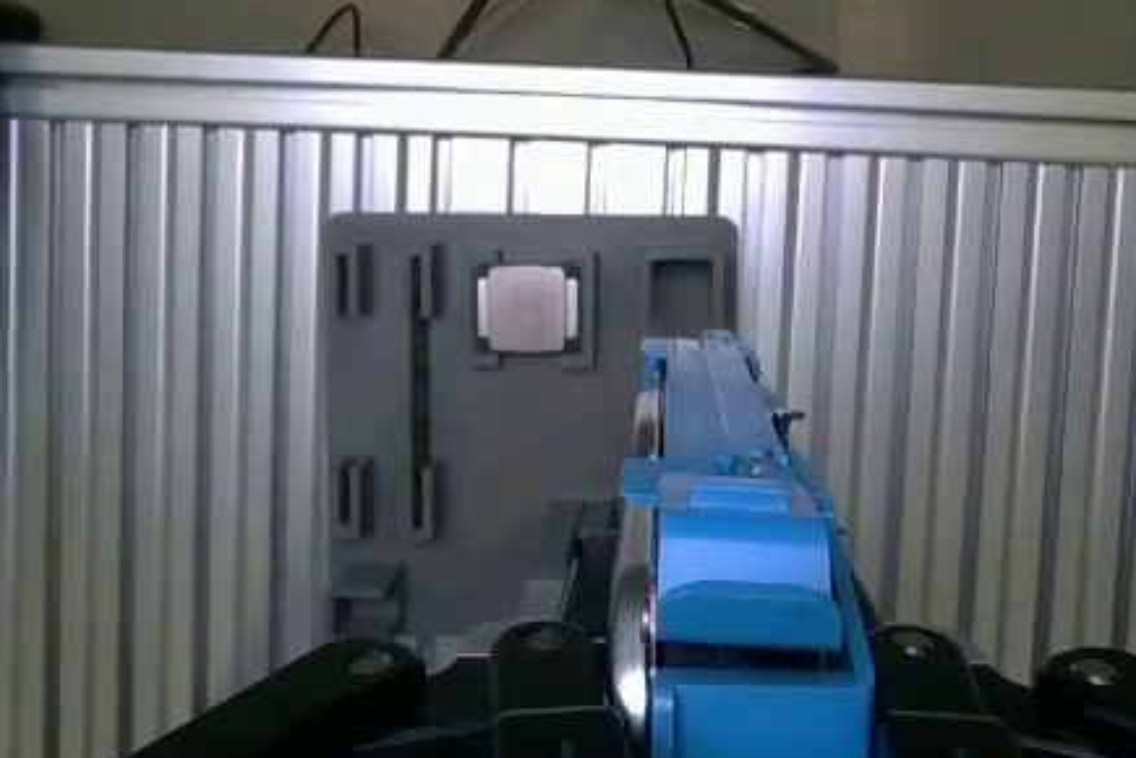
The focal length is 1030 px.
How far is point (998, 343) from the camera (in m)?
0.516
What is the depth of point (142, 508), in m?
0.530
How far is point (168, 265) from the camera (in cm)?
52.5
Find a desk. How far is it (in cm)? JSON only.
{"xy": [1092, 403], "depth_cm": 51.7}
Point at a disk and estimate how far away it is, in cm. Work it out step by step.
Location: (729, 599)
Edges: (615, 586), (855, 586)
Size in pixels = 855 - 615 = 240 px
Actual size ≈ 2.5 cm
Depth = focal length * actual size / size in pixels = 1030 * 2.5 / 240 = 10.7 cm
